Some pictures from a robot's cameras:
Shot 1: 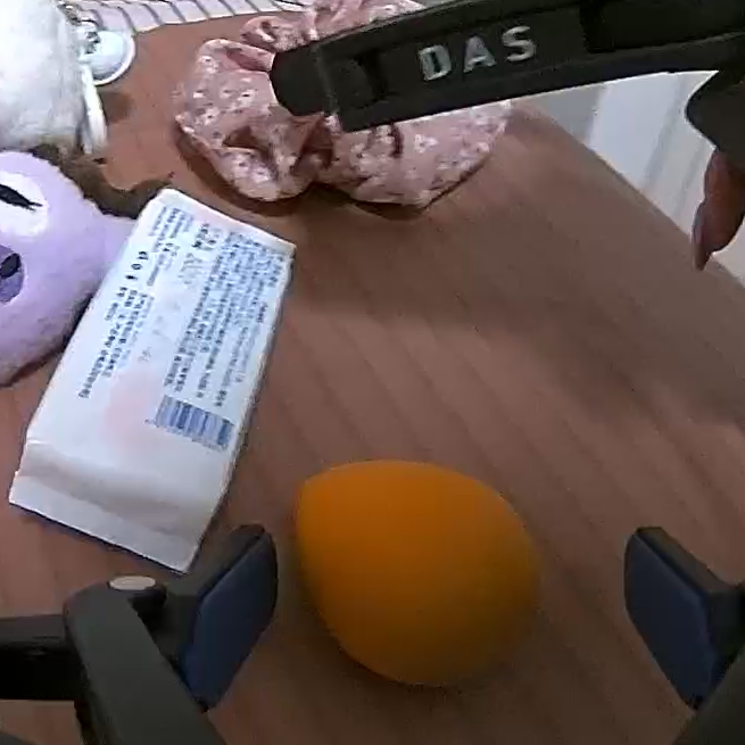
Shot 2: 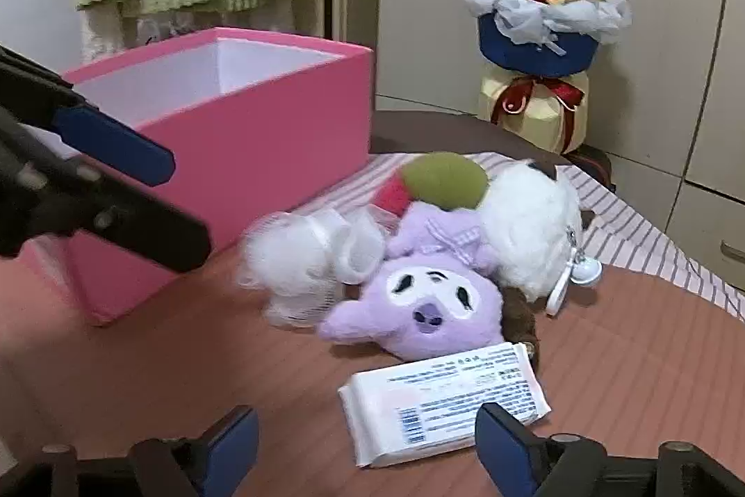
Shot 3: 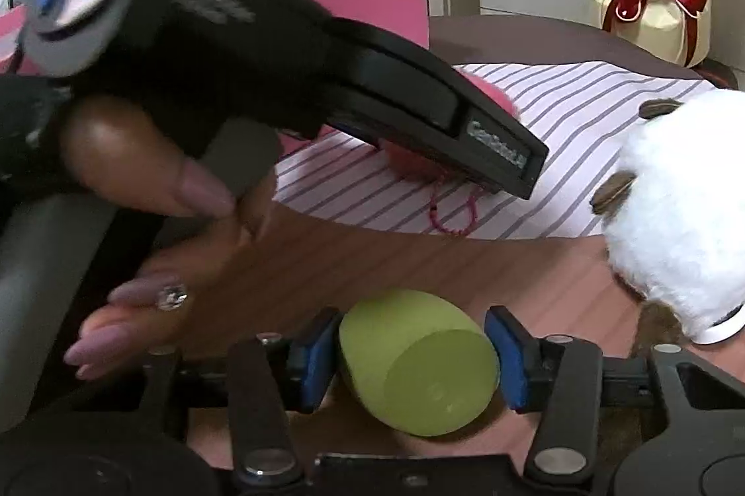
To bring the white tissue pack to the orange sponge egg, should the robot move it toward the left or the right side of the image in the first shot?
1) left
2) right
2) right
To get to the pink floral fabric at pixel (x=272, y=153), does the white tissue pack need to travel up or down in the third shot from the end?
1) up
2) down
1) up
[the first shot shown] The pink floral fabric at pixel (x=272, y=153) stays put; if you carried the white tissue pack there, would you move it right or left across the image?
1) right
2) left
1) right
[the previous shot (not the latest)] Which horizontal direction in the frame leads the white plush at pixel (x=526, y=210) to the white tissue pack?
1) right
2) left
2) left
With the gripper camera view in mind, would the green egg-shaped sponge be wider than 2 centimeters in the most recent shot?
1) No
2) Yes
2) Yes
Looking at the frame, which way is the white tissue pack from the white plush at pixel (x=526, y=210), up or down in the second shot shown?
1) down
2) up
1) down
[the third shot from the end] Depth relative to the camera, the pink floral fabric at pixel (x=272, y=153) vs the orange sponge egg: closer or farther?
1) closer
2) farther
2) farther
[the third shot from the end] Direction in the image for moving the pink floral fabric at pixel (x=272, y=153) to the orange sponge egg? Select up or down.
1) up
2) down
2) down
